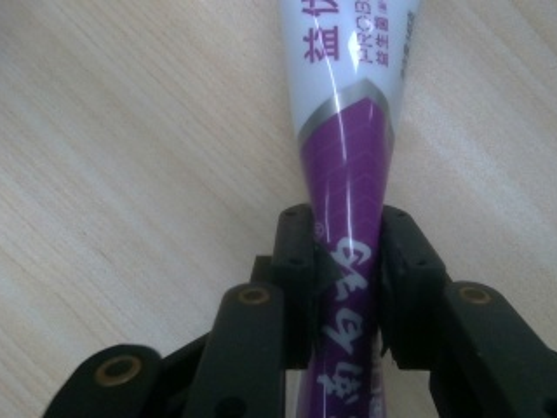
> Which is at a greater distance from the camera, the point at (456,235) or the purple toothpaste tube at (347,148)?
point at (456,235)
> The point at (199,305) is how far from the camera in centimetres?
12.2
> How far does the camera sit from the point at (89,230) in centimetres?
12.5
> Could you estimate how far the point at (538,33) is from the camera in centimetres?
10.2
